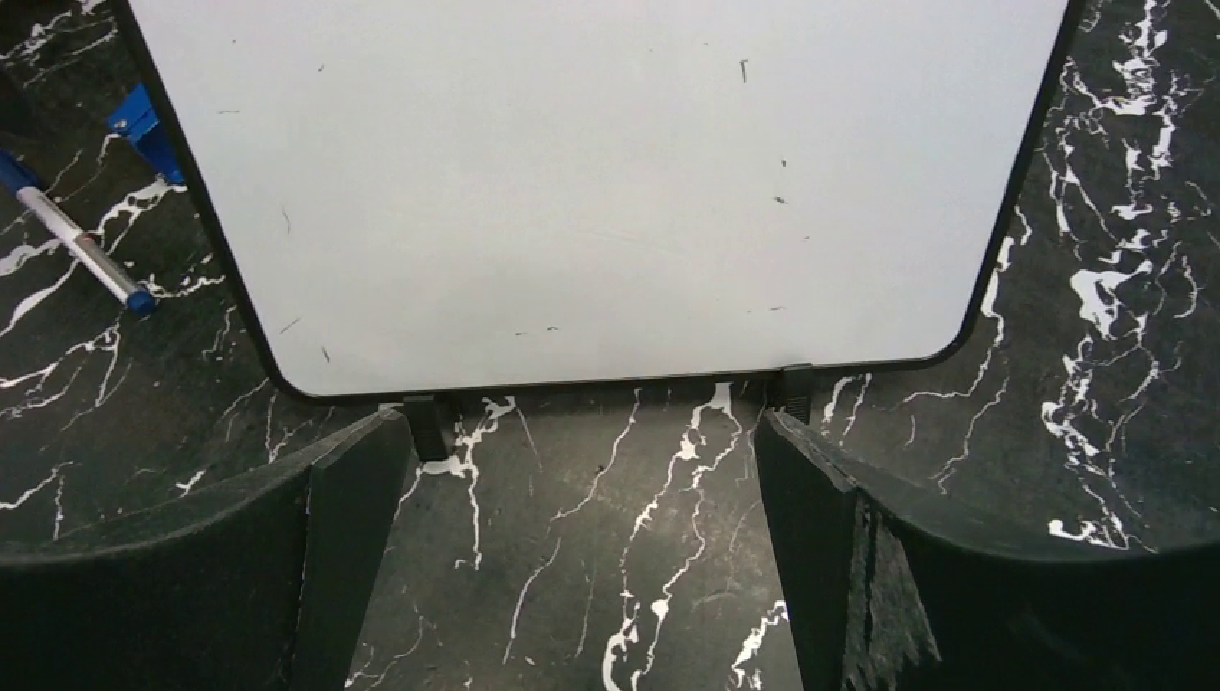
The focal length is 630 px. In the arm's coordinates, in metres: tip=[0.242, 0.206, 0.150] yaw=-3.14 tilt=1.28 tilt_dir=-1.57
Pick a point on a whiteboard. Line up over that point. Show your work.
Whiteboard: at (544, 190)
Going straight down, the gripper lands at: (590, 515)
Error right in the picture ≈ -0.015 m
Error up in the picture ≈ 0.096 m
Picture right, in the arm's axes = (cos(yaw), sin(yaw)) = (cos(-3.14), sin(-3.14)) = (-1.000, -0.002)
Picture up, in the arm's axes = (-sin(yaw), cos(yaw)) = (0.002, -1.000)
Move = error right * picture right + error up * picture up = -0.015 * (-1.000, -0.002) + 0.096 * (0.002, -1.000) = (0.015, -0.096) m
Goal = tip + move = (0.242, 0.206) + (0.015, -0.096) = (0.257, 0.110) m
Length of the move = sqrt(0.015^2 + (-0.096)^2) = 0.097 m
Lined up before the move (within 0.02 m)? 0.097 >= 0.02, so no
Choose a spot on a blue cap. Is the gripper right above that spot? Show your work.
Blue cap: at (141, 303)
Going straight down, the gripper lands at: (590, 515)
Error right in the picture ≈ -0.216 m
Error up in the picture ≈ 0.096 m
Picture right, in the arm's axes = (cos(yaw), sin(yaw)) = (cos(-3.14), sin(-3.14)) = (-1.000, -0.002)
Picture up, in the arm's axes = (-sin(yaw), cos(yaw)) = (0.002, -1.000)
Move = error right * picture right + error up * picture up = -0.216 * (-1.000, -0.002) + 0.096 * (0.002, -1.000) = (0.216, -0.096) m
Goal = tip + move = (0.242, 0.206) + (0.216, -0.096) = (0.458, 0.110) m
Length of the move = sqrt(0.216^2 + (-0.096)^2) = 0.236 m
Lined up (within 0.02 m)? 0.236 >= 0.02, so no
